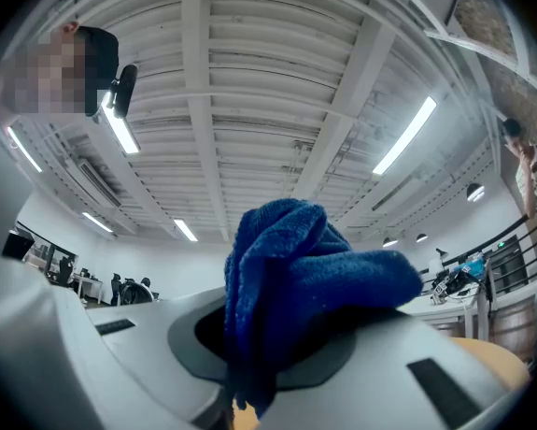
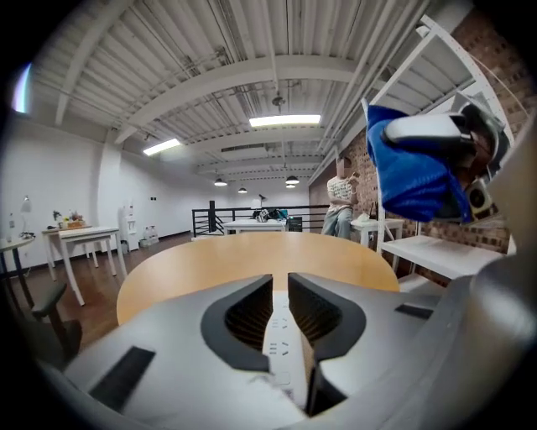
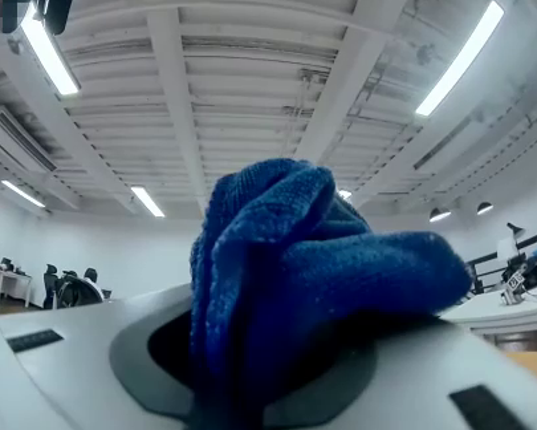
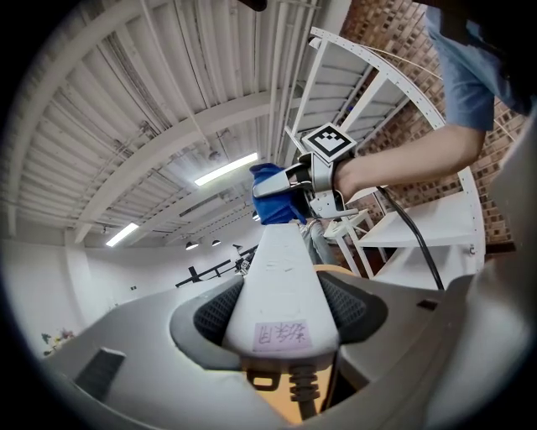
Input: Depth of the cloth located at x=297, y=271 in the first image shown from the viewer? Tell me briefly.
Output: 0.07 meters from the camera.
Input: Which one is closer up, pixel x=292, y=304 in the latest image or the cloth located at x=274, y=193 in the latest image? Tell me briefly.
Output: Pixel x=292, y=304 in the latest image, it seems.
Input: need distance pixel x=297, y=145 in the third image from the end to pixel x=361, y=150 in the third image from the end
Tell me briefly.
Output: roughly 1.87 meters
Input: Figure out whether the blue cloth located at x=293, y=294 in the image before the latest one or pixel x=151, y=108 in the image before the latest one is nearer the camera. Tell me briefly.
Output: the blue cloth located at x=293, y=294 in the image before the latest one
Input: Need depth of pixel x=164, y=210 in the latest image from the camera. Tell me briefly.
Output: Pixel x=164, y=210 in the latest image sits about 2.66 meters away.
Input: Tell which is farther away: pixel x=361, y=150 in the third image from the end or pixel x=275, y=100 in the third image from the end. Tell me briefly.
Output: Pixel x=361, y=150 in the third image from the end, by depth.
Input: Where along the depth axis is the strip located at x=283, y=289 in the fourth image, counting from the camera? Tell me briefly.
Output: Depth: 0.07 meters.
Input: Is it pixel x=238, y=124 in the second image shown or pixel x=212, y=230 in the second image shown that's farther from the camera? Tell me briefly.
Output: That would be pixel x=212, y=230 in the second image shown.
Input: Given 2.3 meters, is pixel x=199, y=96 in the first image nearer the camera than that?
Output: Yes
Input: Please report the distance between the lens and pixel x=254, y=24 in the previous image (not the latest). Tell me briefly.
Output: About 1.12 meters from the camera.
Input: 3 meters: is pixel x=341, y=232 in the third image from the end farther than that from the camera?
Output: No
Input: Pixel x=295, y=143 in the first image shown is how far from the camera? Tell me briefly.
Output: Somewhere near 1.82 meters.
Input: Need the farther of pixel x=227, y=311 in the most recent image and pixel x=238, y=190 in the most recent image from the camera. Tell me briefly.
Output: Pixel x=238, y=190 in the most recent image.
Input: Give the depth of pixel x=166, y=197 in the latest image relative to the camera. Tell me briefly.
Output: Close to 2.44 meters.
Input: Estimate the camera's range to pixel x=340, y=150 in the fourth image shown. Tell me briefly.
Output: Pixel x=340, y=150 in the fourth image shown sits about 0.16 meters away.
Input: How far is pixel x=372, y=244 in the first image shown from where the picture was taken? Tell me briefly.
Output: Somewhere near 4.11 meters.
